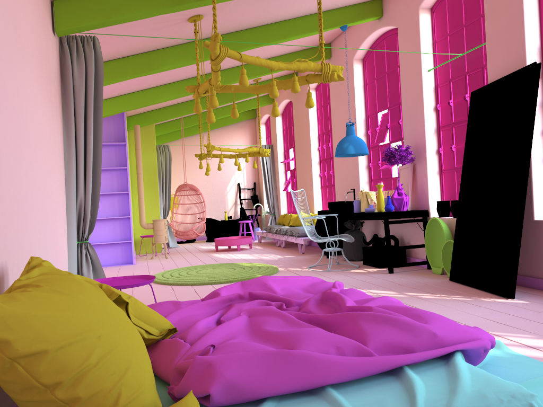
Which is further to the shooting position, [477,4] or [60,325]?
[477,4]

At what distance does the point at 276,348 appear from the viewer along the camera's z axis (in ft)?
6.88

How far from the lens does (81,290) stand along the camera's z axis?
72.4 inches

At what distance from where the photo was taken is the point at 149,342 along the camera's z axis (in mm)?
2404

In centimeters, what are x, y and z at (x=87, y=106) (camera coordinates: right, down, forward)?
(-177, -99, 452)

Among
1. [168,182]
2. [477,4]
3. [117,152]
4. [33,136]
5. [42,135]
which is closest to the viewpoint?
[33,136]

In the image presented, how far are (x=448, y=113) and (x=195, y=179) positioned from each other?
972 centimetres

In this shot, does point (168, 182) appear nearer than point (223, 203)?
Yes

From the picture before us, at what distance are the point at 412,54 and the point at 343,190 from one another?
311 centimetres

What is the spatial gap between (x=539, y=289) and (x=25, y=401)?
474cm

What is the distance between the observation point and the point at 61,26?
4.19 metres

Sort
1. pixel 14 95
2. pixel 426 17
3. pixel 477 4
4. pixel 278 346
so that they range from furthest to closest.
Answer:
pixel 426 17 → pixel 477 4 → pixel 14 95 → pixel 278 346

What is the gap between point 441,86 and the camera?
6389mm

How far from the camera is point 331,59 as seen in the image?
9.28 metres

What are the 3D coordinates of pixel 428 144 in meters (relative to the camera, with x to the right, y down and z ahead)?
(2.16, -0.88, 6.47)

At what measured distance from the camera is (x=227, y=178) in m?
15.0

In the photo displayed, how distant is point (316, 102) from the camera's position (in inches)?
421

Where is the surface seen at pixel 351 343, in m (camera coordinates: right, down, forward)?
(0.36, 0.60, 2.10)

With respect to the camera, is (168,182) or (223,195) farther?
(223,195)

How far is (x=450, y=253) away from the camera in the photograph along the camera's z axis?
18.9 ft

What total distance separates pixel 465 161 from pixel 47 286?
4.92m

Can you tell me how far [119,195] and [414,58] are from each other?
5892mm

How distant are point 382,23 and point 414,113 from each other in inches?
68.1
